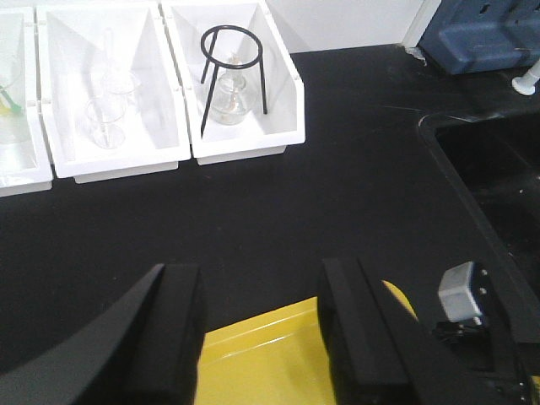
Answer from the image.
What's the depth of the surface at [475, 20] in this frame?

78.9 cm.

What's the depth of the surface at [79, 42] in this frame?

58.9 cm.

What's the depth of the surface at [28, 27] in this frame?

52.3 cm.

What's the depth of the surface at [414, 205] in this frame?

61.3 cm.

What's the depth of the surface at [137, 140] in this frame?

58.8 cm.

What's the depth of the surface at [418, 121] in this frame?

70.8 cm.

